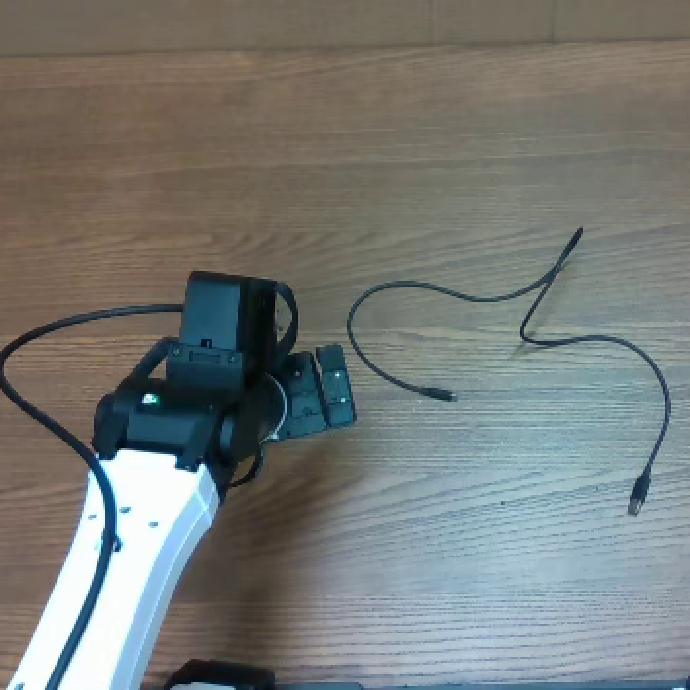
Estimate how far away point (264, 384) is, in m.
0.65
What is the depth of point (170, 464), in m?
0.50
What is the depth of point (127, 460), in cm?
50.1
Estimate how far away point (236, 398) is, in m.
0.55
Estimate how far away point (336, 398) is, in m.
0.72
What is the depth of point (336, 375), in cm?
72.0
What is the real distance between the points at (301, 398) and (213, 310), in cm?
14.3
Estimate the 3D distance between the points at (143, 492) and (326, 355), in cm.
25.6
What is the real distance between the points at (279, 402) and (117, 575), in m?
0.23
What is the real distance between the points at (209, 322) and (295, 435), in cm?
15.4
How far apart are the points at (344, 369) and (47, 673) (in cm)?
34.0
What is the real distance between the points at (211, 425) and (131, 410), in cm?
5.0
